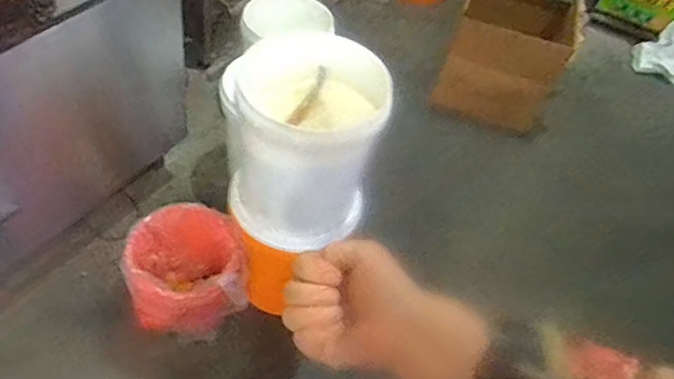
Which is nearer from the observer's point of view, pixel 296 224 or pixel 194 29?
pixel 296 224

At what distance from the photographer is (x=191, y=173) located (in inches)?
70.80

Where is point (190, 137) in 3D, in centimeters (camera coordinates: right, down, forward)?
(-47.0, -16.8, 178.4)

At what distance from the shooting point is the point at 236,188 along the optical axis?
1.285 metres

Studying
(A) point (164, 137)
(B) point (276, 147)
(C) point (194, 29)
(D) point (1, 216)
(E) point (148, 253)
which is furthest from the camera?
(C) point (194, 29)

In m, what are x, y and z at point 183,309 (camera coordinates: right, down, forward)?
(-0.341, 0.268, 1.247)

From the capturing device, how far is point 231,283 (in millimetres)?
1346

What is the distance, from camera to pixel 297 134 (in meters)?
1.070

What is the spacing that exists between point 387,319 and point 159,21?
1.317 meters

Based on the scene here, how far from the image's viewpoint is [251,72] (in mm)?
1237

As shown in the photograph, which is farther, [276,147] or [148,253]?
[148,253]

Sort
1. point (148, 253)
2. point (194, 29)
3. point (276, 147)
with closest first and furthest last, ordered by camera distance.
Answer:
point (276, 147), point (148, 253), point (194, 29)

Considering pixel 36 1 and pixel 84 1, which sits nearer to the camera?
pixel 36 1

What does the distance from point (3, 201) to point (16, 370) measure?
15.97 inches

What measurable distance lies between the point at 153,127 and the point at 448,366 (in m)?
1.502

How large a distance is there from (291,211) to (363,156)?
8.53 inches

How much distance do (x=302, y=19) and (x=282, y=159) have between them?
0.830m

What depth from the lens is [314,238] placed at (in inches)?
50.61

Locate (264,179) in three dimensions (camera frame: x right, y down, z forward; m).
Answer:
(-0.152, -0.021, 1.188)

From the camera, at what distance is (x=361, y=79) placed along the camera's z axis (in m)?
1.195

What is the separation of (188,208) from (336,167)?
0.458 metres

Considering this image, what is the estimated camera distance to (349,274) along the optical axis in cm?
43.8

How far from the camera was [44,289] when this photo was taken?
1.497 m
